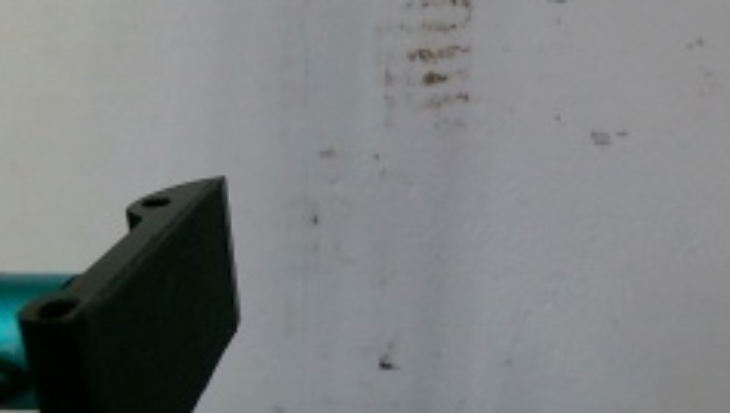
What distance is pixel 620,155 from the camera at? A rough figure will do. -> 0.29 m
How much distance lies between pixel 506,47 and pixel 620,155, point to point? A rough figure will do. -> 0.07 m
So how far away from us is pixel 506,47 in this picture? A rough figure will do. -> 0.30 m
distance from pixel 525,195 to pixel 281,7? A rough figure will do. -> 0.14 m
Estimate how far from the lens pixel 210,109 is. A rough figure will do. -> 0.33 m
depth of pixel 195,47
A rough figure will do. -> 0.33 m
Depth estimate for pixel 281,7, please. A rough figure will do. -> 0.32 m
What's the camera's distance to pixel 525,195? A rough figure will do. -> 0.30 m
